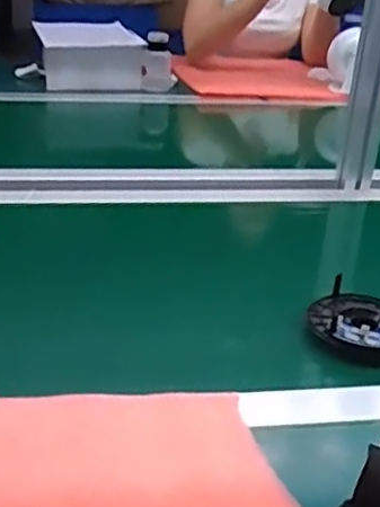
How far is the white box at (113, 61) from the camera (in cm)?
146.5
